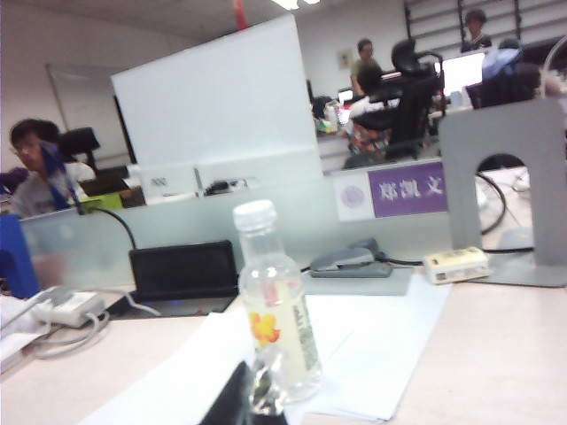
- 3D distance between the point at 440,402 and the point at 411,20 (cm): 496.0
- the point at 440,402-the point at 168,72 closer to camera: point at 440,402
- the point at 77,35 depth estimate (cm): 420.3
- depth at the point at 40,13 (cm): 388.4
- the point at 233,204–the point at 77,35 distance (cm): 443.5
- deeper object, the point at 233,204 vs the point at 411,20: point at 411,20
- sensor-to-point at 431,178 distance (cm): 61.8
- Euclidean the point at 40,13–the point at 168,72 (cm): 397.9
